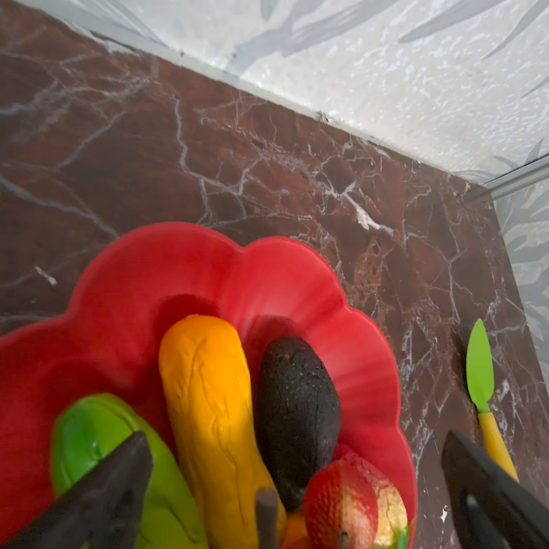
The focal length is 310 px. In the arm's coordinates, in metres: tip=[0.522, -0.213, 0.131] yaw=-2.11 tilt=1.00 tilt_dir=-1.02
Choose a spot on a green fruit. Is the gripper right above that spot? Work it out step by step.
Green fruit: at (101, 420)
Going straight down, the gripper lands at: (199, 434)
Error right in the image ≈ -0.045 m
Error up in the image ≈ 0.007 m
Image right, in the arm's axes = (cos(yaw), sin(yaw)) = (cos(-2.11), sin(-2.11)) = (-0.513, -0.858)
Image up, in the arm's axes = (-sin(yaw), cos(yaw)) = (0.858, -0.513)
Move = error right × image right + error up × image up = -0.045 × (-0.513, -0.858) + 0.007 × (0.858, -0.513) = (0.029, 0.035) m
New position = tip + move = (0.522, -0.213) + (0.029, 0.035) = (0.551, -0.178) m
Length of the move = √(0.029² + 0.035²) = 0.045 m
Lined up (within 0.02 m)? 0.045 ≥ 0.02, so no
